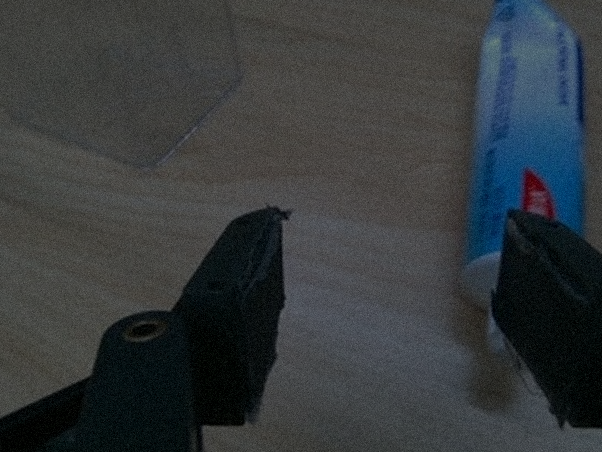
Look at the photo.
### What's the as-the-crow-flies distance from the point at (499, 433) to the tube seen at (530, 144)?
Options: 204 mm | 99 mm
99 mm

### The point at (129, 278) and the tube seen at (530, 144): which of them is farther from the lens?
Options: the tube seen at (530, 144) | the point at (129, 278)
the point at (129, 278)

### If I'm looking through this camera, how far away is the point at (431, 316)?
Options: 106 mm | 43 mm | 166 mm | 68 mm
166 mm

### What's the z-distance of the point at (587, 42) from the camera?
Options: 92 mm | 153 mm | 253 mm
253 mm

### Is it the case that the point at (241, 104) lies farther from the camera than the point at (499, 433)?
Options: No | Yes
Yes

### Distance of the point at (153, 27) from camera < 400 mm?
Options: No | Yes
Yes

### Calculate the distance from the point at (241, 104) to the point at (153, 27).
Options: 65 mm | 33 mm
65 mm

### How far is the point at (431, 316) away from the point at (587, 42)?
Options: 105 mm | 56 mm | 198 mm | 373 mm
198 mm

